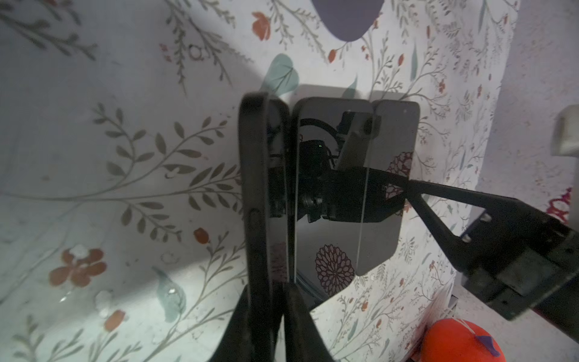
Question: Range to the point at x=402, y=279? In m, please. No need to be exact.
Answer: 0.26 m.

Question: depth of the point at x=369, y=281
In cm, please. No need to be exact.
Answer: 22 cm.

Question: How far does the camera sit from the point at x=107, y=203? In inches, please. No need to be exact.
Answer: 3 in.

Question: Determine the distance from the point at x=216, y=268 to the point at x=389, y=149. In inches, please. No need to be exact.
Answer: 6 in.

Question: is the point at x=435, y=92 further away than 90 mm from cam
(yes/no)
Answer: Yes.

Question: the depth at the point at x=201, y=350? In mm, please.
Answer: 120 mm.

